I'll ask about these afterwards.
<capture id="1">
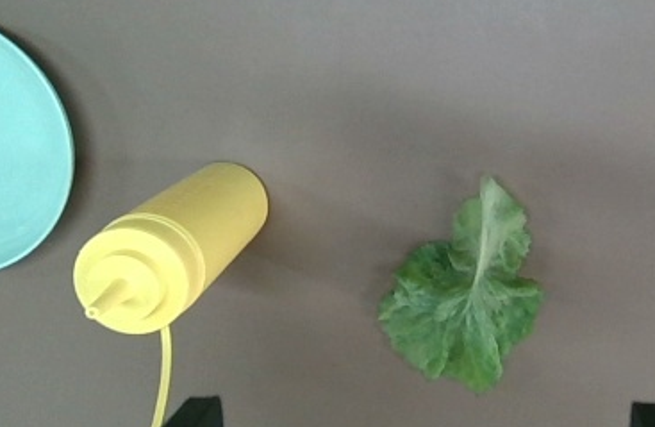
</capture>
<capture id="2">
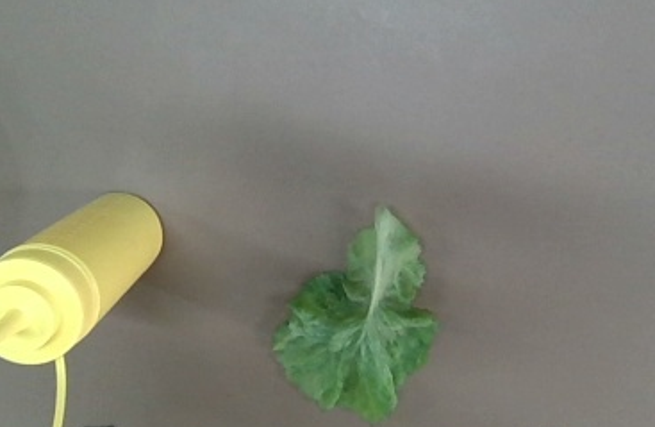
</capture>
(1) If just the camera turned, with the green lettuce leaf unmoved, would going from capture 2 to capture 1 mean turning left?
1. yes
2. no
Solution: 1.
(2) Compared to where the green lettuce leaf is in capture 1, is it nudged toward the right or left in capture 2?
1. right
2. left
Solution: 2.
